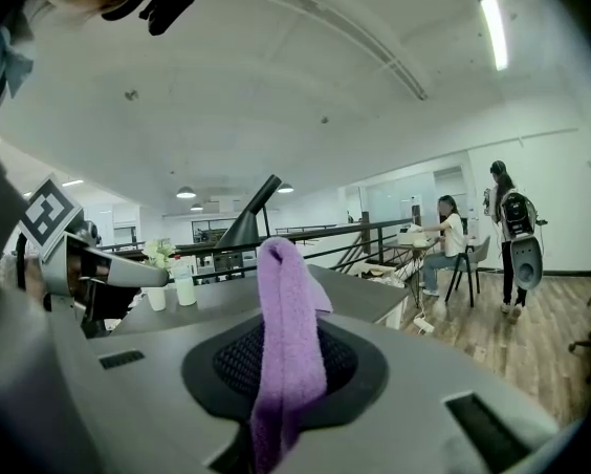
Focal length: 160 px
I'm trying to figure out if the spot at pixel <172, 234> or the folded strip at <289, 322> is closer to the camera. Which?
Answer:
folded strip at <289, 322>
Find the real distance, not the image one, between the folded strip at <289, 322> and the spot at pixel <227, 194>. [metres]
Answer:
6.62
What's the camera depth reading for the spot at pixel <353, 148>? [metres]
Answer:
3.52
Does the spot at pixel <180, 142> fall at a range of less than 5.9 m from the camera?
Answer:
yes
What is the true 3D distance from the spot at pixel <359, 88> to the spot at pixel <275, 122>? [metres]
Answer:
1.86
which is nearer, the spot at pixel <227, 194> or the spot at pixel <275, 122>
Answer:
spot at pixel <275, 122>
